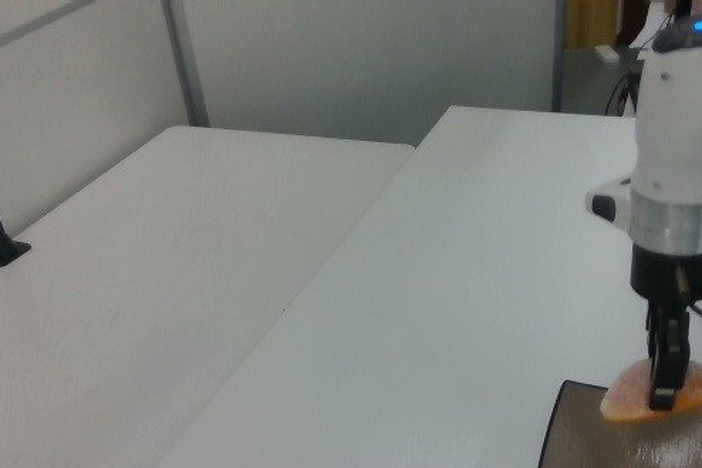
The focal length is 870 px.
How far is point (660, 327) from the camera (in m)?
0.786
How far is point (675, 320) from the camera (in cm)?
78.2
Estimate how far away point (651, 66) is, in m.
0.674
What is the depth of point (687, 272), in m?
0.751
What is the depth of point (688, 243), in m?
0.728
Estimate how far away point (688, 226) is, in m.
0.718
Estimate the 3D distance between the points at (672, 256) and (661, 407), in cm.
15.6
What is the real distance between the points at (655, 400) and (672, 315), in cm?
10.1
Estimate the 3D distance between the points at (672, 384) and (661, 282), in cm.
10.3
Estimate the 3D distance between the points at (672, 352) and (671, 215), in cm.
12.5
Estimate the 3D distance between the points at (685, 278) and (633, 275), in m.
0.051
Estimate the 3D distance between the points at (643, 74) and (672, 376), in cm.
27.6
